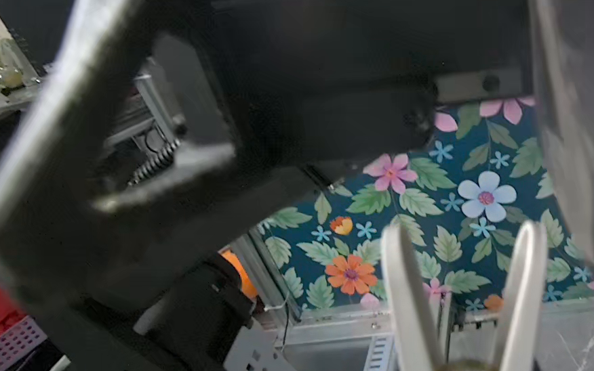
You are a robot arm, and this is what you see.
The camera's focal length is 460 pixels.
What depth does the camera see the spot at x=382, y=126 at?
By my estimate, the spot at x=382, y=126 is 5.2 in from the camera.
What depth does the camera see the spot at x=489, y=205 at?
By my estimate, the spot at x=489, y=205 is 25.6 in from the camera.
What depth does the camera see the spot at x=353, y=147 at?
By my estimate, the spot at x=353, y=147 is 5.4 in from the camera.
